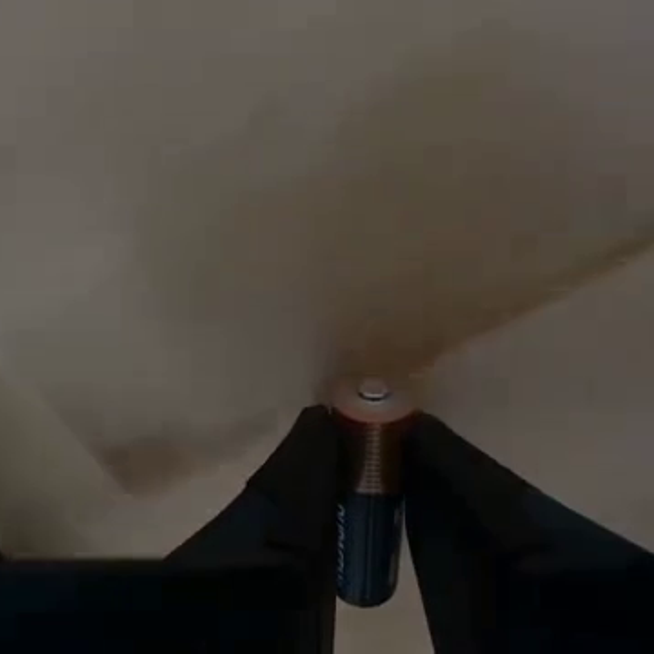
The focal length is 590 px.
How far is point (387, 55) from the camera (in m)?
0.090
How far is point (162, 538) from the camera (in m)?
0.138
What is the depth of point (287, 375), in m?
0.115
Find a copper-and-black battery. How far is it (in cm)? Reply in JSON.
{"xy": [373, 407], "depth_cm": 9.7}
